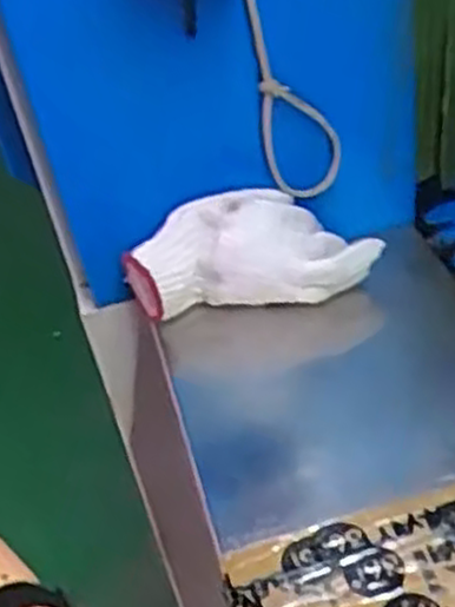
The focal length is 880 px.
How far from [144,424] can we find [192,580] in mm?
196

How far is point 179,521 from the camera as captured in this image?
2.920 feet

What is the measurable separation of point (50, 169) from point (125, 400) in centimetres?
23.3

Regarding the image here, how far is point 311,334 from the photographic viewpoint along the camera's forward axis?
0.69 metres

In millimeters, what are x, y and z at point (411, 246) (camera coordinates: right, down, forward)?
(152, -46, 729)

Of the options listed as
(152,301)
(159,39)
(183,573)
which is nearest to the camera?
(159,39)

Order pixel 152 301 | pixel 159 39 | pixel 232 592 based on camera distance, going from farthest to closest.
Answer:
1. pixel 152 301
2. pixel 159 39
3. pixel 232 592

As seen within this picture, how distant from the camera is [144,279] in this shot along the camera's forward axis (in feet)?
2.21

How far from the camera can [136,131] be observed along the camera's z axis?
0.65 meters

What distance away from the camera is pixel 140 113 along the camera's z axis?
646 millimetres

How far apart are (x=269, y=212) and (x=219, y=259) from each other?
2.01 inches

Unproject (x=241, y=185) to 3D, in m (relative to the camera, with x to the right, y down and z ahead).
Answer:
(0.011, -0.090, 0.697)

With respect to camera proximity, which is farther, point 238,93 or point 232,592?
point 238,93

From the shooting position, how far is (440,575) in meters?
0.47

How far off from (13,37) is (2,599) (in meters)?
0.39

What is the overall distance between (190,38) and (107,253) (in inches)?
6.85

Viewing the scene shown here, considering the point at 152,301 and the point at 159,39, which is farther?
the point at 152,301

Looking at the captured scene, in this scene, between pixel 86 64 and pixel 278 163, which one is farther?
pixel 278 163

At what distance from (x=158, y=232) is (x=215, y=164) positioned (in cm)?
6.8

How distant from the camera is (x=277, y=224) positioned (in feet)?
2.17

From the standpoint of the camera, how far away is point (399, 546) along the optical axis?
0.49 metres

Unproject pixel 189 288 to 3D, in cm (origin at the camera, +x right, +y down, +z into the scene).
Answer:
(-2.9, -1.1, 69.3)

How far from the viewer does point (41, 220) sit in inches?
108.88
